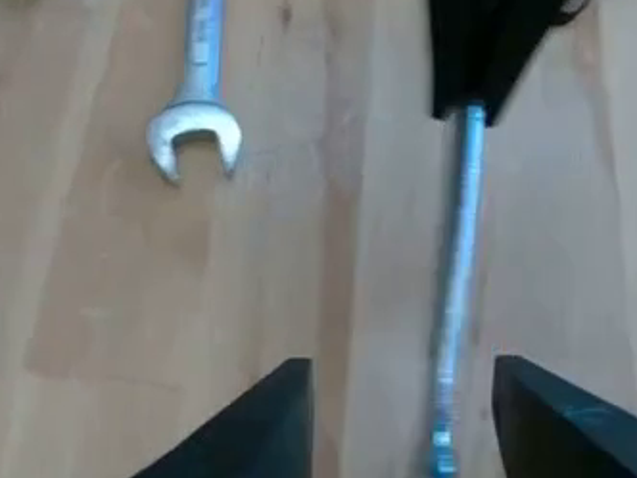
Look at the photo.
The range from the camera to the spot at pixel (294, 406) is 0.085 m.
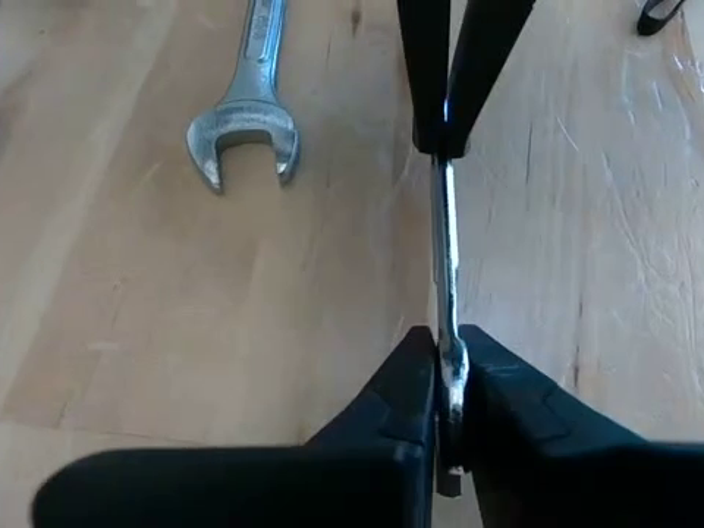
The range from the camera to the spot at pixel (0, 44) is 0.147 m.
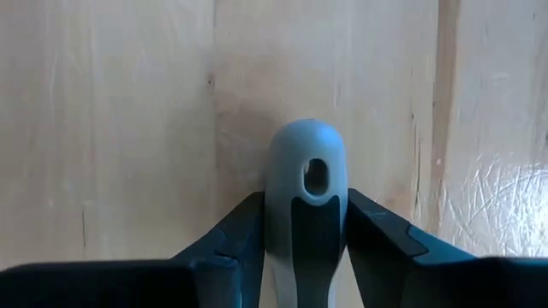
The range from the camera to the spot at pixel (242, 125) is 0.100 m.
